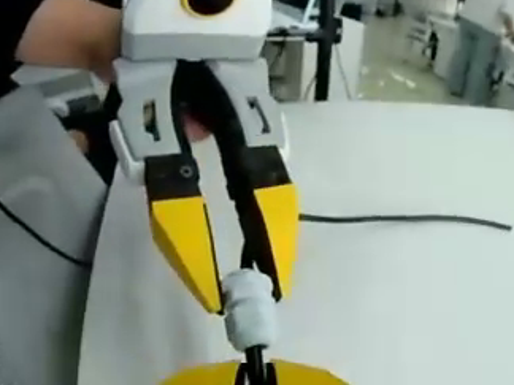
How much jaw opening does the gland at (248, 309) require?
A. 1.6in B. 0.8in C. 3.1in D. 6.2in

B

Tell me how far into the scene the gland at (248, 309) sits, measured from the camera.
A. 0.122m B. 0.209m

A

